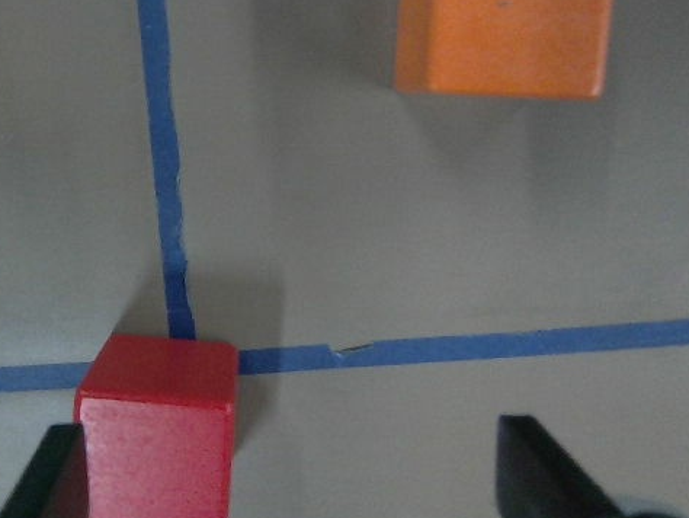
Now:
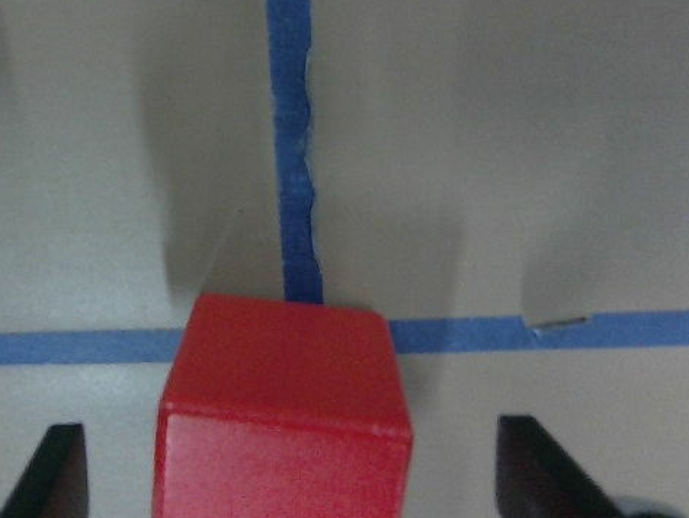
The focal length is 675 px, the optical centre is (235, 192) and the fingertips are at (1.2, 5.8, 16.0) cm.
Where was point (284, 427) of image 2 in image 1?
[158, 407]
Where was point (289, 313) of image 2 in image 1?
[171, 345]
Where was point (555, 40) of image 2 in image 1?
[330, 163]
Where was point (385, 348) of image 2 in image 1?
[233, 363]
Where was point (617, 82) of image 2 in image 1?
[371, 189]
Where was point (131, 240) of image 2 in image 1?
[63, 298]
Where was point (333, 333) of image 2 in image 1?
[199, 356]
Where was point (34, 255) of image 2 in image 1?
out of view
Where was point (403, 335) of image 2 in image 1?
[250, 360]
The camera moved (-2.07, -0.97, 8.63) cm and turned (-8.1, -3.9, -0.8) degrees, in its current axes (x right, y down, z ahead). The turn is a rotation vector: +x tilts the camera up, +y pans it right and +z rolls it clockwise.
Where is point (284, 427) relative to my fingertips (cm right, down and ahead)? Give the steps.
Match in image 1: (158, 407)
Lens distortion: small
With the camera's turn undone = (158, 407) rotated by (8.1, 3.9, 0.8) degrees = (204, 304)
Disparity in y = 304 - 427 = -123 px
Pixels from centre = 304 - 192 = 112 px
Depth = (focal length * move down - pixels from centre * move ahead) / disparity = (675 * (-0.97) - 112 * 8.63) / (-123) = (-654.75 - 966.56) / (-123) = -1621.31 / (-123) = 13.2 cm
Right of the camera = (x - centre x) * depth / focal length = (284 - 235) * 13.2 / 675 = 1.0 cm
Down from the camera = (y - centre y) * depth / focal length = (427 - 192) * 13.2 / 675 = 4.6 cm
Offset = (right, down, depth) - fingertips = (1.0, 4.6, 13.2) - (1.2, 5.8, 16.0) = (-0.2, -1.2, -2.8) cm
Would closing now pinch that exact spot? maybe
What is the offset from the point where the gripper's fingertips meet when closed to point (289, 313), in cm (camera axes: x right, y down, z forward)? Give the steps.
Match in image 1: (171, 345)
Lens distortion: small
With the camera's turn undone = (171, 345) rotated by (8.1, 3.9, 0.8) degrees = (217, 246)
Disparity in x = 217 - 289 = -72 px
Pixels from centre = 217 - 235 = -18 px
Depth = (focal length * move right - pixels from centre * move ahead) / disparity = (675 * (-2.07) - (-18) * 8.63) / (-72) = (-1397.25 - (-155.34)) / (-72) = -1241.91 / (-72) = 17.2 cm
Right of the camera = (x - centre x) * depth / focal length = (289 - 235) * 17.2 / 675 = 1.4 cm
Down from the camera = (y - centre y) * depth / focal length = (313 - 192) * 17.2 / 675 = 3.1 cm
Offset = (right, down, depth) - fingertips = (1.4, 3.1, 17.2) - (1.2, 5.8, 16.0) = (0.2, -2.7, 1.2) cm
Would closing now pinch that exact spot? no
